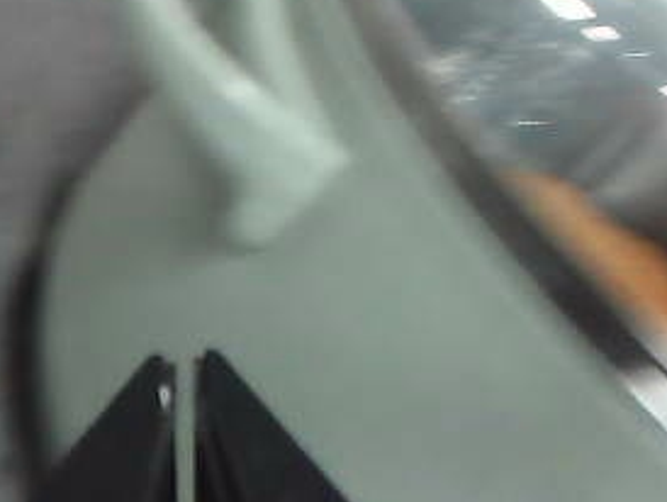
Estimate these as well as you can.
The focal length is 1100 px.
**Question:** Between the orange-brown potato seen at (665, 279) and the point at (529, 486), what's closest to the camera?
1: the orange-brown potato seen at (665, 279)
2: the point at (529, 486)
**Answer:** 2

**Question:** Camera distance of the point at (334, 388)?
1: 19.2 cm
2: 4.4 cm
3: 40.4 cm
4: 9.1 cm
**Answer:** 1

**Question:** What is the depth separation between the point at (303, 481) and the point at (154, 30), the farther of the two?
1: 4.2 cm
2: 9.0 cm
3: 19.3 cm
**Answer:** 2

**Question:** Find the distance between the orange-brown potato seen at (665, 279) and the point at (15, 244).
1: 120.5 cm
2: 33.4 cm
3: 63.4 cm
4: 17.6 cm
**Answer:** 4

